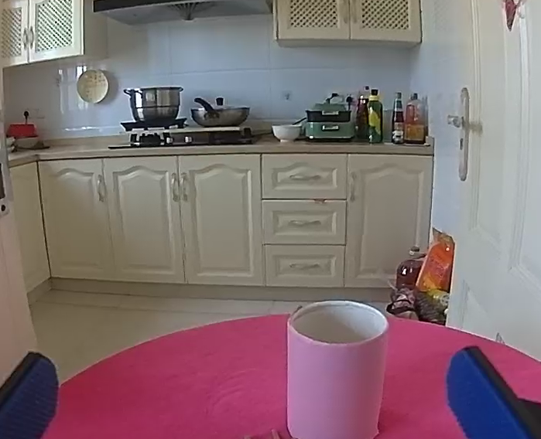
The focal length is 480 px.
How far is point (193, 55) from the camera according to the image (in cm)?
256.6

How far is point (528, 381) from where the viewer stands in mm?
428

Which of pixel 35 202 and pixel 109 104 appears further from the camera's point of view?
pixel 109 104

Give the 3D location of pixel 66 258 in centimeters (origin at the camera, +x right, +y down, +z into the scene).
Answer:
(-111.2, 21.4, 243.4)

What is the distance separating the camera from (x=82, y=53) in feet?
8.000

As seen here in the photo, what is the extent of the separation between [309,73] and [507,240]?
184.1 centimetres

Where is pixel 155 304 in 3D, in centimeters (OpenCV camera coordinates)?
(-57.9, 42.7, 233.3)

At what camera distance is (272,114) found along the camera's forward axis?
2604mm

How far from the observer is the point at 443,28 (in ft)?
5.941

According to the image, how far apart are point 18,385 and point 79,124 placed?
2956 mm

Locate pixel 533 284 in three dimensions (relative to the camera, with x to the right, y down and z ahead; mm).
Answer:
(472, 116, 757)

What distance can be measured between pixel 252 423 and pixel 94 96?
8.815 ft

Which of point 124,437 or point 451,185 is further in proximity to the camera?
point 451,185

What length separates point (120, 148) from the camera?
7.445ft

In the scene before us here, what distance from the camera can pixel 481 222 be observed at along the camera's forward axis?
1.083 metres

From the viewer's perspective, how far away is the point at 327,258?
90.11 inches

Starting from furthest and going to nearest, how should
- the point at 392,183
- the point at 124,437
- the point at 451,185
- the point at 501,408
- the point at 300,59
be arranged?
1. the point at 300,59
2. the point at 392,183
3. the point at 451,185
4. the point at 124,437
5. the point at 501,408

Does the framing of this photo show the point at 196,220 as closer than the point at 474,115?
No

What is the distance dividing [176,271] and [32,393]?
2.359 meters

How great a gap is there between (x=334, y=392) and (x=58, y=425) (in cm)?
25.0

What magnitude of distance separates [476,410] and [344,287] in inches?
89.24

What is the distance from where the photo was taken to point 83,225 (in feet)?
7.788

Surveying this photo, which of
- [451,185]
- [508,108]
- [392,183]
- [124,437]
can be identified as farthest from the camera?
[392,183]
